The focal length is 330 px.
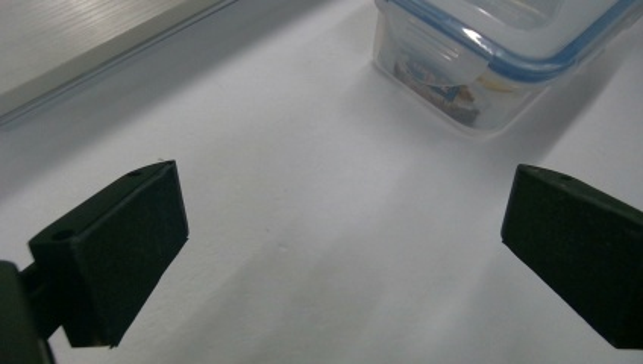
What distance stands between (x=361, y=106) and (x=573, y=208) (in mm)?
116

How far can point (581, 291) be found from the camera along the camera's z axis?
0.230 feet

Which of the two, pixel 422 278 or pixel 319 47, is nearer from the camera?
pixel 422 278

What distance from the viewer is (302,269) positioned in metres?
0.13

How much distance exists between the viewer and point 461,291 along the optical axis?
4.94 inches

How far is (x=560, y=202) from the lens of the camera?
0.241 feet

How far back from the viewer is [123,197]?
6.8 centimetres

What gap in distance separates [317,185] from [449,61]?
0.08 meters

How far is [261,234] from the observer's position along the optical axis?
136 mm

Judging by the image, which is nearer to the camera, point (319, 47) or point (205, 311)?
point (205, 311)

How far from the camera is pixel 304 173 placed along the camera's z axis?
0.497 ft

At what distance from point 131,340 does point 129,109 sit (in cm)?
11.3

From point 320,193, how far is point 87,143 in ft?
0.38

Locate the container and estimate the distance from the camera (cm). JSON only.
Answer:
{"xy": [493, 61], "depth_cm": 12.0}

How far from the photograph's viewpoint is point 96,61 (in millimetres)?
174

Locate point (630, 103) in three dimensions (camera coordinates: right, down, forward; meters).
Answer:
(0.167, -0.042, 0.176)

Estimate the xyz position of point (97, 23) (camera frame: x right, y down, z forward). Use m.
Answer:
(-0.123, -0.088, 0.181)

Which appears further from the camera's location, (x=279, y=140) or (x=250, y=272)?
(x=279, y=140)
